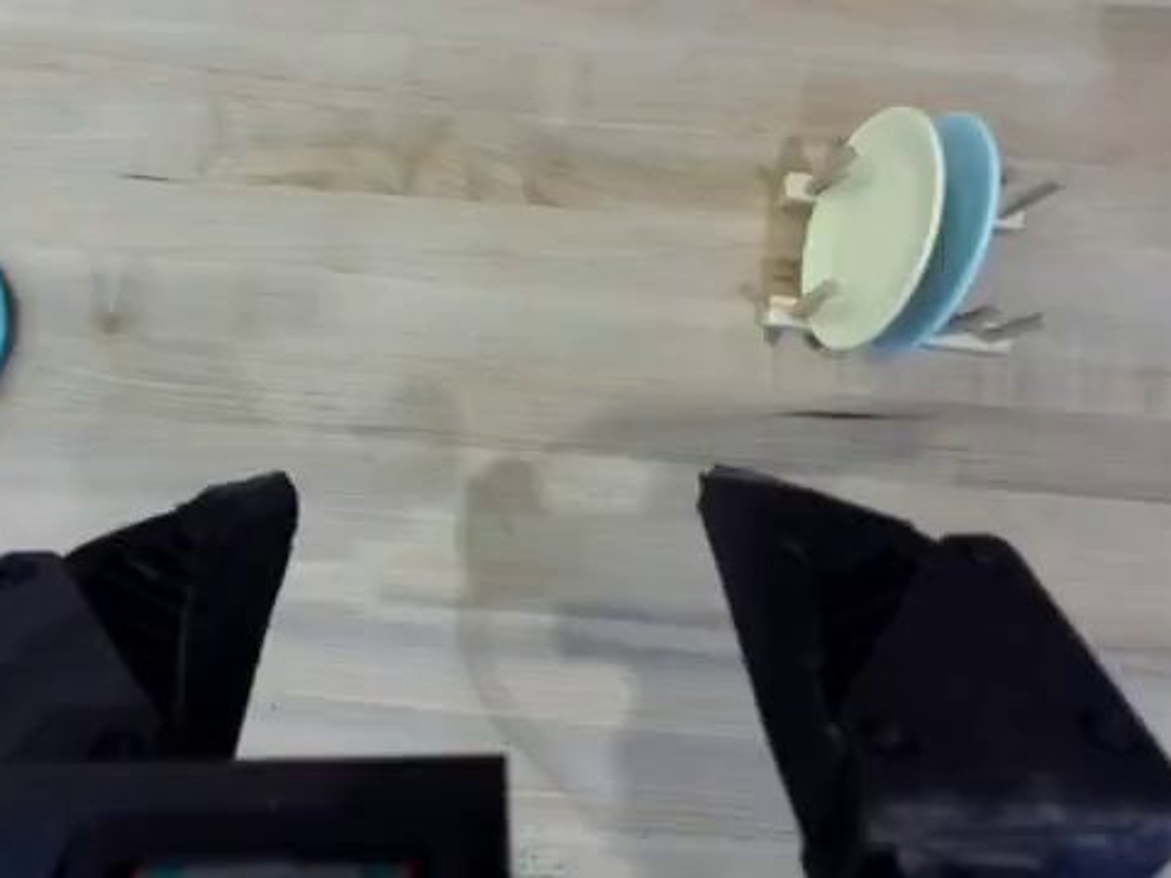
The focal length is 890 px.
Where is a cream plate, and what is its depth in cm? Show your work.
Location: (874, 223)
Endpoints: (824, 343), (923, 112)
Size in the image = sqrt((923 - 824)**2 + (343 - 112)**2) = 251 px
True size ~ 11.3 cm
Depth = focal length * true size / size in the image = 890 * 11.3 / 251 = 40.1 cm
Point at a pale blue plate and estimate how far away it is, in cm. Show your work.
Location: (972, 154)
Endpoints: (916, 346), (981, 121)
Size in the image = sqrt((981 - 916)**2 + (346 - 121)**2) = 234 px
True size ~ 10.0 cm
Depth = focal length * true size / size in the image = 890 * 10.0 / 234 = 38.0 cm
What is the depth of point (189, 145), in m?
0.51
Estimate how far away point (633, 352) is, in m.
0.49
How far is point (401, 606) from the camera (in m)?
0.49
